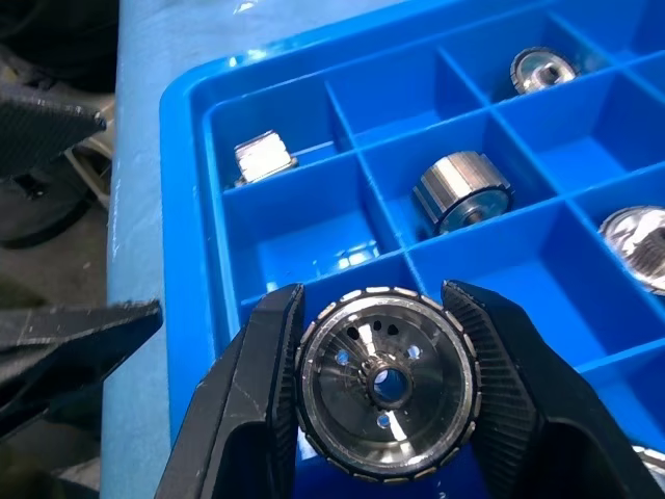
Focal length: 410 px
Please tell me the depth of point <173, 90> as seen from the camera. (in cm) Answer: Approximately 17.8 cm.
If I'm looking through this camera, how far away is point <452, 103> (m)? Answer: Its depth is about 0.190 m.
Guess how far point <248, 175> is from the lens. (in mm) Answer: The depth is 172 mm.
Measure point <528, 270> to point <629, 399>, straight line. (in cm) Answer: The distance is about 5.3 cm.
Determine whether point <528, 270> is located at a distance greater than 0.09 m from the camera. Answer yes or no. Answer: Yes
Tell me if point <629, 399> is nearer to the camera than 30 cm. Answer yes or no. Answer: Yes
